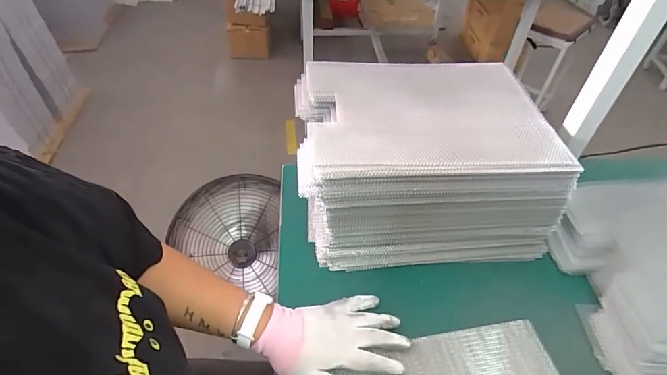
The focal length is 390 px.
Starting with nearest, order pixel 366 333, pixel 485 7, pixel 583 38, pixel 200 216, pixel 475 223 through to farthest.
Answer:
pixel 366 333, pixel 475 223, pixel 200 216, pixel 583 38, pixel 485 7

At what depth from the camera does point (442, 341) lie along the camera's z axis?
0.505 m

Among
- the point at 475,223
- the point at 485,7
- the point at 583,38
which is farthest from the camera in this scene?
the point at 485,7

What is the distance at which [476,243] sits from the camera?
1.898 feet

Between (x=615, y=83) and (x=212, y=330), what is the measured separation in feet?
1.928

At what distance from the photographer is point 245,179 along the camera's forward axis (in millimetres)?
1168

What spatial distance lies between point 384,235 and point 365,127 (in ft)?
0.496

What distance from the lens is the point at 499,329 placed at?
0.514 m

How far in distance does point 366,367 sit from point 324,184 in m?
0.221

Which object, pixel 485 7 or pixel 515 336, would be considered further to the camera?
pixel 485 7

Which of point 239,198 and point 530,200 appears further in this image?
point 239,198

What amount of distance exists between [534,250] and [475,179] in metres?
0.202

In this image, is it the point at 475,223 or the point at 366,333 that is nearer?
the point at 366,333

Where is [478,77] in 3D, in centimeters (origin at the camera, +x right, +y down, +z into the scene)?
(22.3, -16.8, 60.0)

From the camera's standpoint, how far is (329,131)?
20.73 inches

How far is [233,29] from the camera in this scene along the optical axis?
244.3cm

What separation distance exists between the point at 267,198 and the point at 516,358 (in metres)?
0.800

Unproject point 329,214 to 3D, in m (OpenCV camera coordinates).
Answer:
(-0.005, 0.036, 0.509)

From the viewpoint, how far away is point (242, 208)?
1150mm

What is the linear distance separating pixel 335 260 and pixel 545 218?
30.2 centimetres

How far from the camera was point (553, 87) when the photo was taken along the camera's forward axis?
1.967 metres

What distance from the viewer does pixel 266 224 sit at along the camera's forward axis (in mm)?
1135

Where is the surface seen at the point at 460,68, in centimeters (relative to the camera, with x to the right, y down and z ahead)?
(20.6, -19.4, 63.5)
